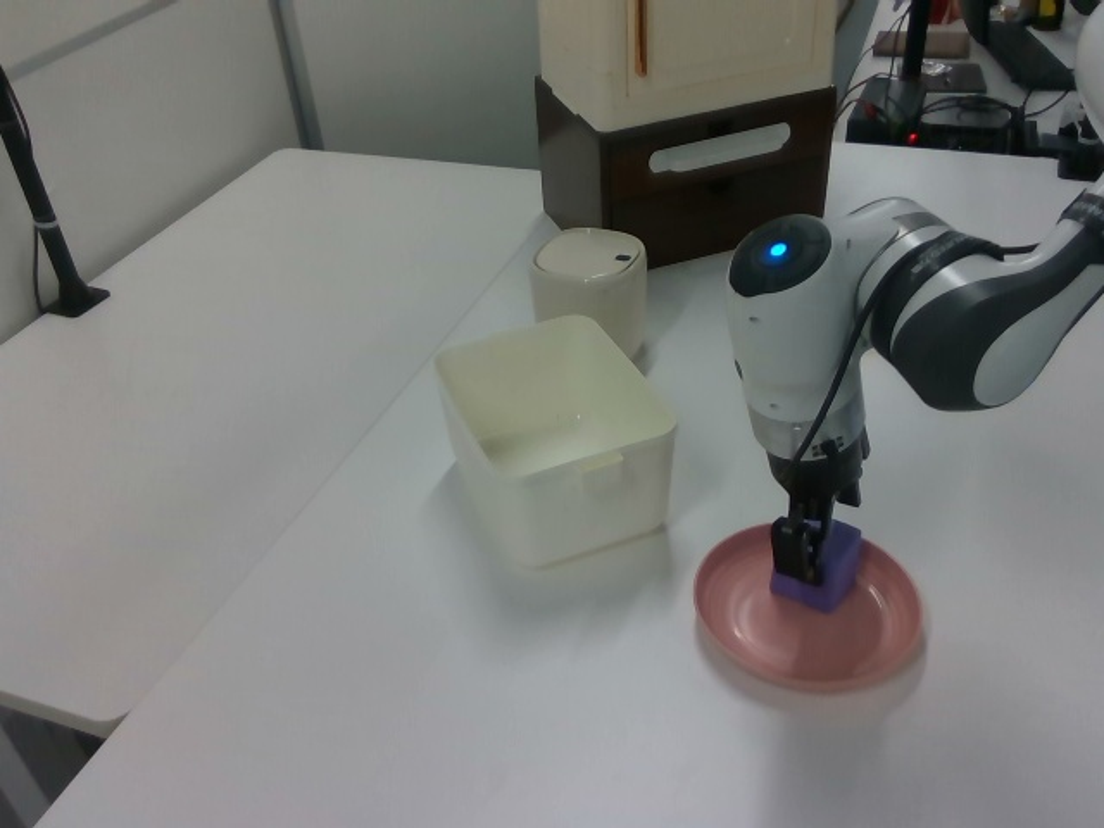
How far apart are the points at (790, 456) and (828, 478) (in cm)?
4.6
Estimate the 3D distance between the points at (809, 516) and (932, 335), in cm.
22.9
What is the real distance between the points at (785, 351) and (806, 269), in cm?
6.0
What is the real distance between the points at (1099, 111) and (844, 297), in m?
0.213
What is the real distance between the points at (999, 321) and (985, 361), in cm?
2.6
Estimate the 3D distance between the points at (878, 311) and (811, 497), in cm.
18.7
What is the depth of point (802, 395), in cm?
75.2
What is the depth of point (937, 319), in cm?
67.3
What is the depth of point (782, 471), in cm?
83.7
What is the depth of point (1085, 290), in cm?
67.5
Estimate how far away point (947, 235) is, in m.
0.716
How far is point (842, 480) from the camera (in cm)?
83.2
